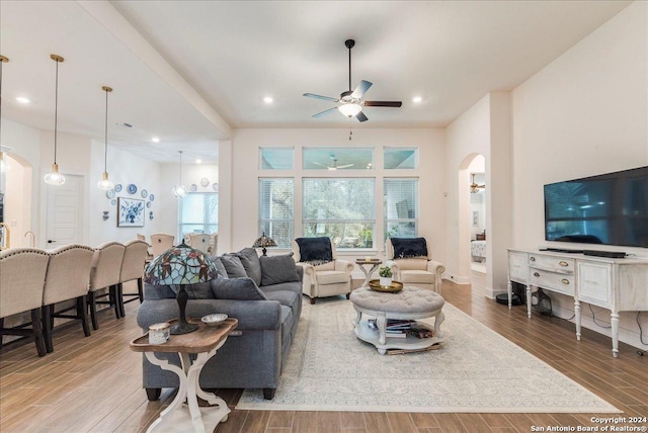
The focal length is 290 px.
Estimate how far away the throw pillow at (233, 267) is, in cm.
284.5
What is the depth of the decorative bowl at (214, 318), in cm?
187.8
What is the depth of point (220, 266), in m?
2.673
